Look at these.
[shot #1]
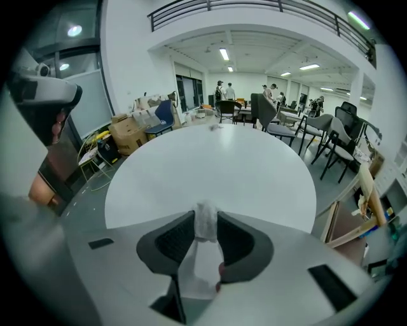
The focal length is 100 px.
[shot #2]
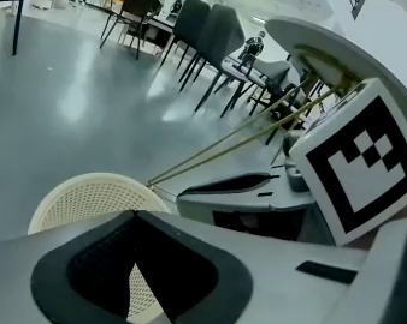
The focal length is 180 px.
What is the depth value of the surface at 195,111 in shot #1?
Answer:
Relative to the camera, the surface at 195,111 in shot #1 sits at a depth of 469 cm.
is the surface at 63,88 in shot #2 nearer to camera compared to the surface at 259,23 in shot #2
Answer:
Yep.
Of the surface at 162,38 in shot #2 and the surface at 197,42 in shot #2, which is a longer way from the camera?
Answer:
Between the surface at 162,38 in shot #2 and the surface at 197,42 in shot #2, the one lying at greater depth is the surface at 162,38 in shot #2.
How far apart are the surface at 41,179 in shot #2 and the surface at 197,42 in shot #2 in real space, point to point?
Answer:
The Euclidean distance from the surface at 41,179 in shot #2 to the surface at 197,42 in shot #2 measures 167 cm.
